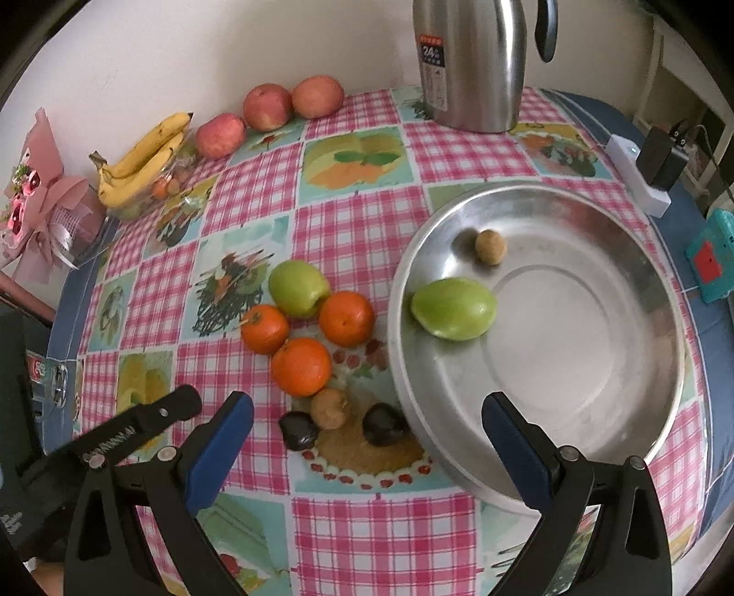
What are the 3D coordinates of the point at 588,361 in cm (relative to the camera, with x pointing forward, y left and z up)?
(15.5, -16.1, -3.4)

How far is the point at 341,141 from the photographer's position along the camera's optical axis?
28.7 centimetres

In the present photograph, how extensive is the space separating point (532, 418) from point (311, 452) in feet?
0.492

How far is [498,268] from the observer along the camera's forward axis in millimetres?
195

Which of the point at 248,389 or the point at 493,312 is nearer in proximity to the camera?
the point at 493,312

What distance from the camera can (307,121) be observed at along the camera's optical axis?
0.334 metres

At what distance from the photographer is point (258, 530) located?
15.5 centimetres

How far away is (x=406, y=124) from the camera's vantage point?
0.284 meters

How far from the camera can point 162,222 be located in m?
0.314

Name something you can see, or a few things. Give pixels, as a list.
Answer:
- steel plate (660, 293)

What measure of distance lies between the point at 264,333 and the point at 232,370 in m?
0.058

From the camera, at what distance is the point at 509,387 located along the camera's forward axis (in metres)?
0.164

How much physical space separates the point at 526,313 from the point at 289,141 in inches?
13.53

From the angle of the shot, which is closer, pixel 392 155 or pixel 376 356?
pixel 376 356

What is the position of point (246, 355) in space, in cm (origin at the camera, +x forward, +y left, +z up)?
(21.1, 9.6, -3.2)

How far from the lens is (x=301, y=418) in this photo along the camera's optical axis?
0.547ft

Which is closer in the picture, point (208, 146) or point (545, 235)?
point (545, 235)

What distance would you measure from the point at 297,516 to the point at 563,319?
9.39 inches
